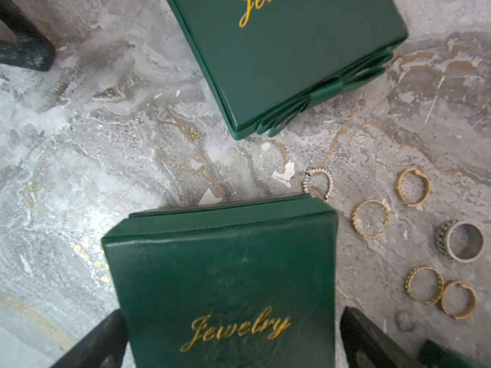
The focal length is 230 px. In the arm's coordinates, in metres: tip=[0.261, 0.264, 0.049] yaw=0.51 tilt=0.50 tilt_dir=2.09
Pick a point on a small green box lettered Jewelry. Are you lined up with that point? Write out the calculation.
Small green box lettered Jewelry: at (224, 274)
Where the gripper would land: (238, 322)
Gap right in the image ≈ -0.006 m
Gap up in the image ≈ 0.023 m
Image right, in the arm's axes = (cos(yaw), sin(yaw)) = (cos(0.51), sin(0.51)) = (0.873, 0.488)
Image up, in the arm's axes = (-sin(yaw), cos(yaw)) = (-0.488, 0.873)
Move = gap right * image right + gap up * image up = -0.006 * (0.873, 0.488) + 0.023 * (-0.488, 0.873) = (-0.016, 0.017) m
New position = tip + move = (0.261, 0.264) + (-0.016, 0.017) = (0.245, 0.281) m
Length of the move = sqrt((-0.016)^2 + 0.017^2) = 0.023 m
Lined up (within 0.02 m)? 0.023 >= 0.02, so no
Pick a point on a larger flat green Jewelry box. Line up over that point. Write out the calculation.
Larger flat green Jewelry box: at (285, 55)
Where the gripper would land: (238, 322)
Gap right in the image ≈ 0.019 m
Gap up in the image ≈ 0.105 m
Image right, in the arm's axes = (cos(yaw), sin(yaw)) = (cos(0.51), sin(0.51)) = (0.873, 0.488)
Image up, in the arm's axes = (-sin(yaw), cos(yaw)) = (-0.488, 0.873)
Move = gap right * image right + gap up * image up = 0.019 * (0.873, 0.488) + 0.105 * (-0.488, 0.873) = (-0.035, 0.101) m
New position = tip + move = (0.261, 0.264) + (-0.035, 0.101) = (0.226, 0.365) m
Length of the move = sqrt((-0.035)^2 + 0.101^2) = 0.107 m
Lined up already (within 0.02 m)? 0.107 >= 0.02, so no
